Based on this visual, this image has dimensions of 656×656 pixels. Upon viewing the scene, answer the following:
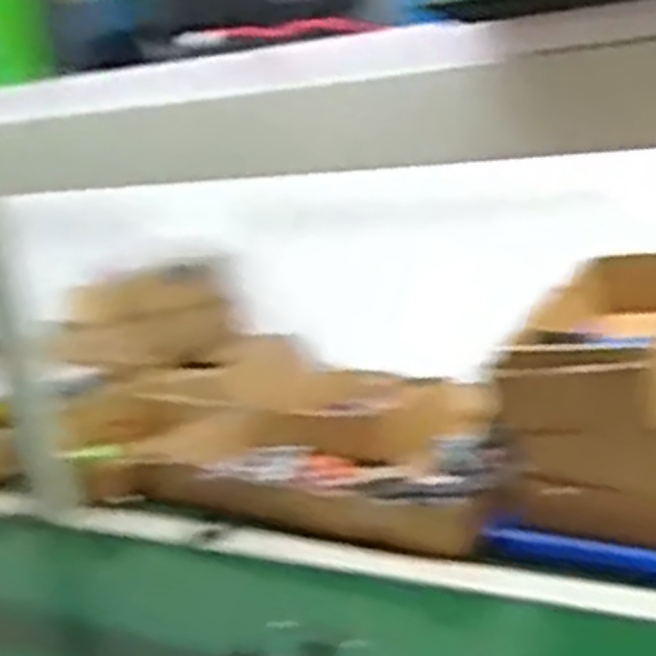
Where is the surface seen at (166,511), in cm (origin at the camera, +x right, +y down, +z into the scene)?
(-18.7, 21.9, 142.2)

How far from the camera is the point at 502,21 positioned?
439mm

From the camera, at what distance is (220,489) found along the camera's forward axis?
1.352 m

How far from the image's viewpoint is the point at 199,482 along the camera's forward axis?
4.523 ft

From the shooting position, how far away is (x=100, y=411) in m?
1.724

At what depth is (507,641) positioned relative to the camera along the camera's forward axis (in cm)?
113.9

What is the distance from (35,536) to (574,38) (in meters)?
1.228

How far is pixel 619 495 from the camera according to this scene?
3.562 ft

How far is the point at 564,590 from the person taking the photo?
40.30 inches

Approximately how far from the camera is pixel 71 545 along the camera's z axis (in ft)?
4.914

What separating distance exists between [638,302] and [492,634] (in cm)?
37.8

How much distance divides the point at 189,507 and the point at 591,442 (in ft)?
1.825

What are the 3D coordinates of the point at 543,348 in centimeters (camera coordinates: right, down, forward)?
(20.6, 2.0, 109.6)

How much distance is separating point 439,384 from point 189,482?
1.252 feet

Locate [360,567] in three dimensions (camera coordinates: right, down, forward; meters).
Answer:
(0.034, 0.243, 1.180)

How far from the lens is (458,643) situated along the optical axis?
115.4 cm
